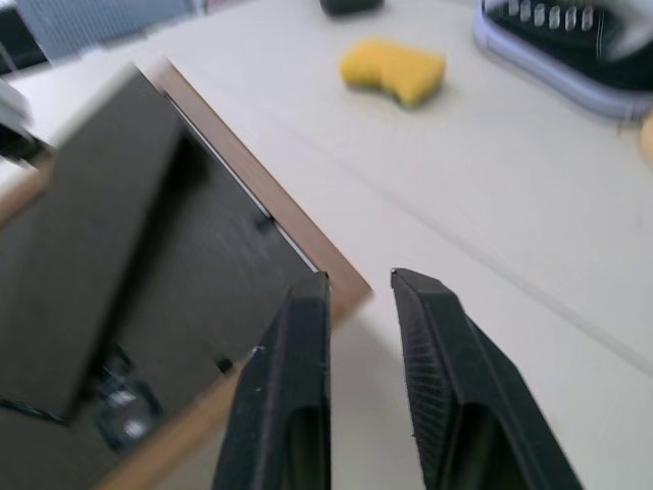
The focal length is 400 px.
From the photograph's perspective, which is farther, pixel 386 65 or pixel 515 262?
pixel 386 65

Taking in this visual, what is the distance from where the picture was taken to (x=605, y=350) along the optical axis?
0.640 feet

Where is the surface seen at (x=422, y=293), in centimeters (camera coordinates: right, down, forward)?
(1.9, 0.9, 7.8)

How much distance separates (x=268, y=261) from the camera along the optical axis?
13.7 cm

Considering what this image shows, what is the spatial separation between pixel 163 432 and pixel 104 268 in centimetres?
5.9

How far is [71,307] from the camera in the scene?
0.138 m

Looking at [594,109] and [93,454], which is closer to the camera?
[93,454]

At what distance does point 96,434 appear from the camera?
0.128m

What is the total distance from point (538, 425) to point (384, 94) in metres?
0.371

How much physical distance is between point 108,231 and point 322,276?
0.313ft

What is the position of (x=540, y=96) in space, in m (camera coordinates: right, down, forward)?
(0.196, -0.133, 0.359)

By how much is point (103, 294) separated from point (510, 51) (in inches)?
15.78

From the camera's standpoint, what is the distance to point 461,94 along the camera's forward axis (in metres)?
0.378

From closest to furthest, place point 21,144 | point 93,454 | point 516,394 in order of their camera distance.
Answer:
point 516,394
point 93,454
point 21,144

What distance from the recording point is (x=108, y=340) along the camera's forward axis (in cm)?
13.7

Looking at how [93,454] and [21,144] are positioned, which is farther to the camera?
[21,144]

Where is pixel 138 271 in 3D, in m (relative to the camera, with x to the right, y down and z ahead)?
(-0.066, 0.009, 0.143)

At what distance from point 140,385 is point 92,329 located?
2.6 cm

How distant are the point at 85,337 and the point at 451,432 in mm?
124

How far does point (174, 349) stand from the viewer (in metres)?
0.133

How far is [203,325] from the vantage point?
5.27 inches

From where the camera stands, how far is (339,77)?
1.376 ft

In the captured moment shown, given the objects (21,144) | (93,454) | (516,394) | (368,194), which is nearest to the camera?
(516,394)
